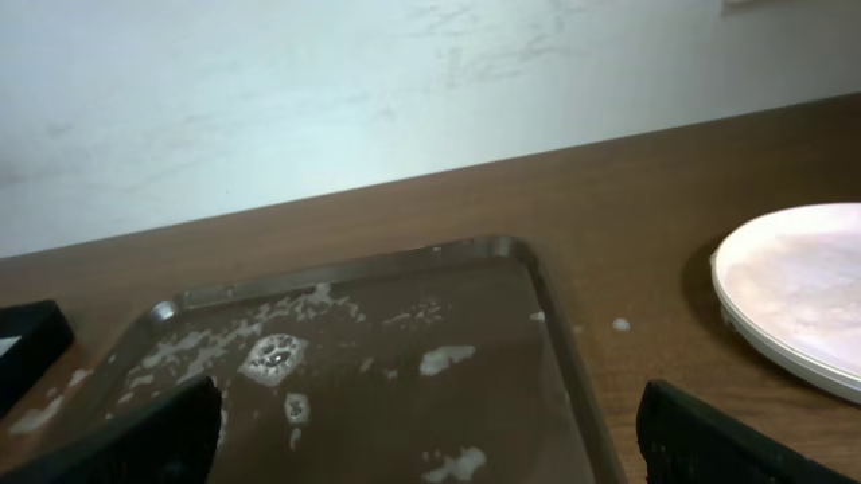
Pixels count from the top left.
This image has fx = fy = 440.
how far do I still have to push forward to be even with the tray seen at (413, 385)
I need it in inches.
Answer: About 6.8 inches.
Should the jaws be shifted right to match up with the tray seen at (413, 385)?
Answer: No.
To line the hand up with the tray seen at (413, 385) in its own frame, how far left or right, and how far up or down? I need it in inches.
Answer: Left 0.4 inches; down 6.1 inches.
